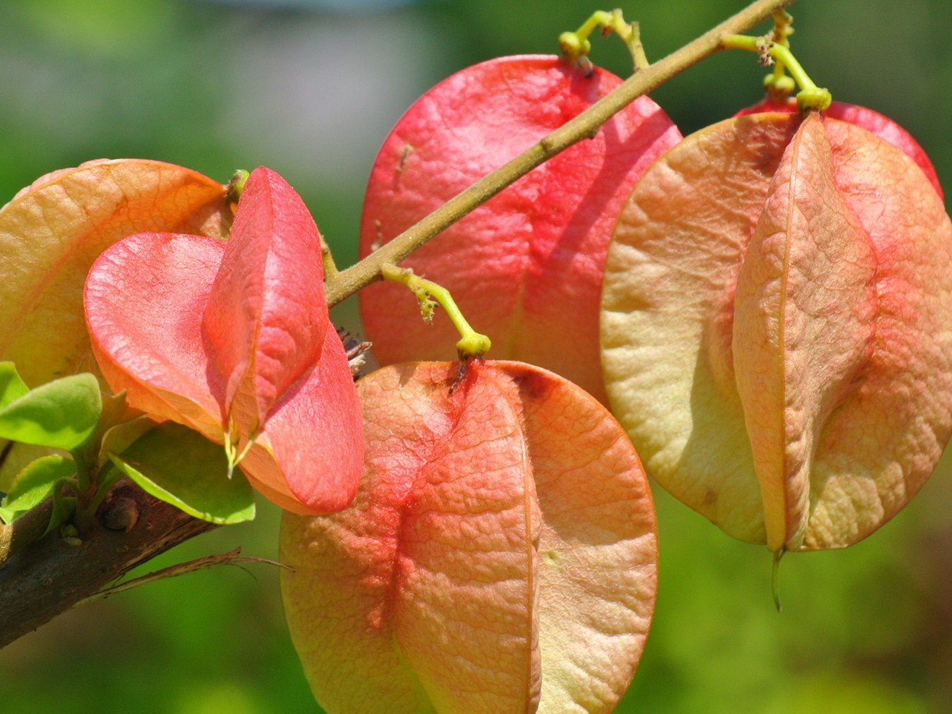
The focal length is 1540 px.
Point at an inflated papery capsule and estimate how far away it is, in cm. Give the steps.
Pixel: (789, 325)
Edges: (768, 113), (805, 546)
Size in the image = sqrt((805 - 768)**2 + (546 - 113)**2) = 435 px
True size ~ 4.8 cm
Distance = focal length * true size / size in the image = 1540 * 4.8 / 435 = 17.0 cm
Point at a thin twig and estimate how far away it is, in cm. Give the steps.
Pixel: (181, 569)
Edges: (79, 603), (287, 567)
Size in the image = sqrt((287 - 79)**2 + (603 - 567)**2) = 211 px
True size ~ 2.3 cm
Distance = focal length * true size / size in the image = 1540 * 2.3 / 211 = 16.8 cm
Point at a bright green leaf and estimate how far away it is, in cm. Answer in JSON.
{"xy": [19, 408], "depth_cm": 13.6}
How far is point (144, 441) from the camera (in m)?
0.151
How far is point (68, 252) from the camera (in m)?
0.163
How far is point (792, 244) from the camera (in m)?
0.159
